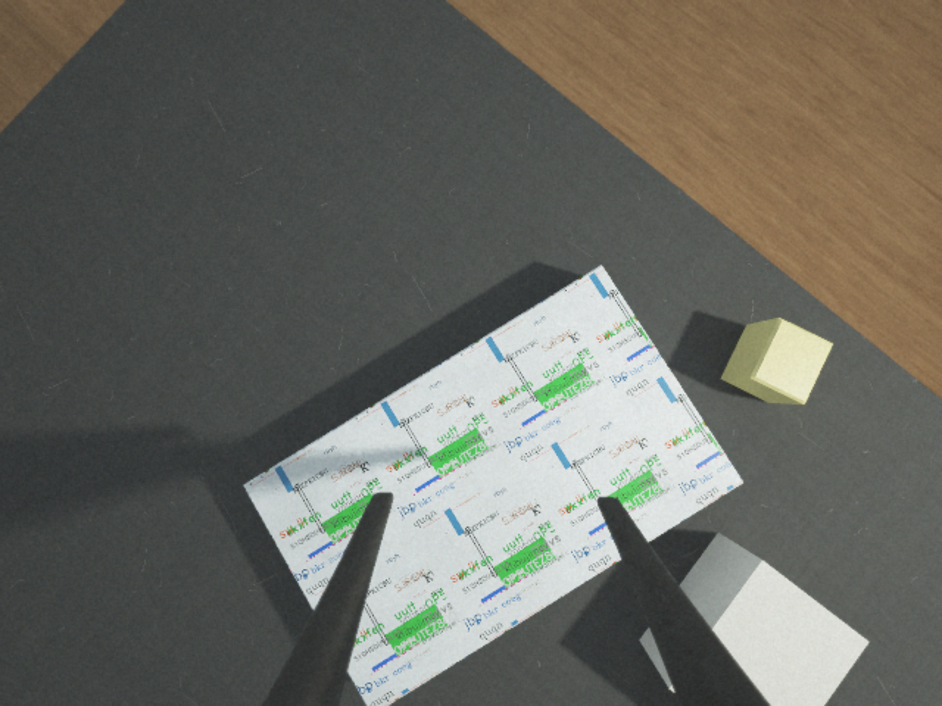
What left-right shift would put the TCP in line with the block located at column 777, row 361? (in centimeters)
Right by 13.1 centimeters.
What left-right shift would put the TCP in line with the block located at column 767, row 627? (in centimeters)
Right by 11.7 centimeters.
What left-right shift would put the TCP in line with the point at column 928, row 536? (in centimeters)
Right by 22.0 centimeters.
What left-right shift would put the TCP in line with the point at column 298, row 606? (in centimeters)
Left by 9.7 centimeters.
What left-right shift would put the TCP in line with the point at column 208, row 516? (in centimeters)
Left by 14.5 centimeters.
